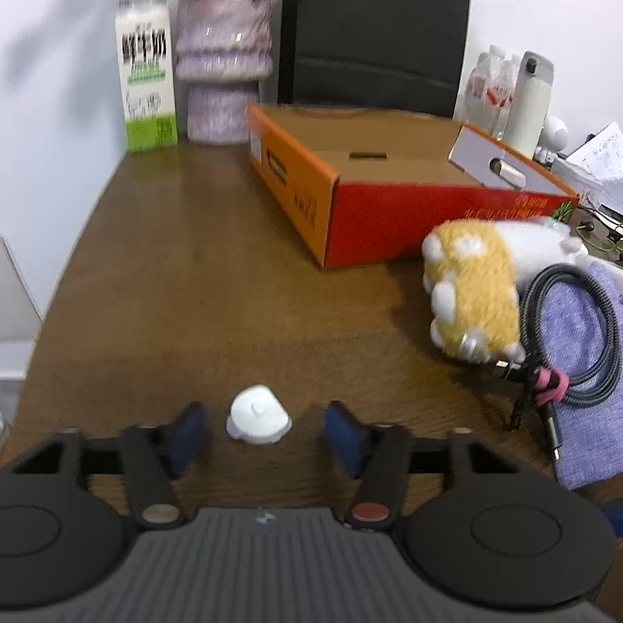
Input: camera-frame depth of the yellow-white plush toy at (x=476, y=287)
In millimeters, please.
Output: The camera is separated from the yellow-white plush toy at (x=476, y=287) by 167mm.
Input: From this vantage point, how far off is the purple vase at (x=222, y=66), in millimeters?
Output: The depth of the purple vase at (x=222, y=66) is 356mm.
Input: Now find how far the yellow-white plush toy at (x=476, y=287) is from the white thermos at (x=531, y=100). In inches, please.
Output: Taking depth into account, the white thermos at (x=531, y=100) and the yellow-white plush toy at (x=476, y=287) are 19.7in apart.
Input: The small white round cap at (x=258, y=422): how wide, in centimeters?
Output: The real-world width of the small white round cap at (x=258, y=422) is close to 2.8cm.
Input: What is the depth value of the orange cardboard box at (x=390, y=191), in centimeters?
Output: Along the camera's viewing axis, the orange cardboard box at (x=390, y=191) is 21.0cm out.
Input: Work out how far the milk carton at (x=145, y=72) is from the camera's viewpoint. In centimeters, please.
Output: The milk carton at (x=145, y=72) appears at a camera distance of 36.6cm.
